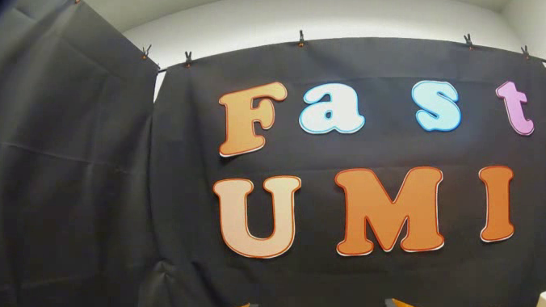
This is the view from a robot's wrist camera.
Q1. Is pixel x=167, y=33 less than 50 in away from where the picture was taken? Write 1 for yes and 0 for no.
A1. 0

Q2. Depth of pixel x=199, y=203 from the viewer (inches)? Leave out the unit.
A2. 38.6

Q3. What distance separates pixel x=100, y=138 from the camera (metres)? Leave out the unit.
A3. 0.734

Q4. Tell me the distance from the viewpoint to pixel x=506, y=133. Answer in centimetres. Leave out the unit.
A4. 71.5

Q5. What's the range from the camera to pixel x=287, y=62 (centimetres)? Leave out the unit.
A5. 107.6

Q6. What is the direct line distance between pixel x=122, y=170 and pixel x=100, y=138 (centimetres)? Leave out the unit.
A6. 16.2

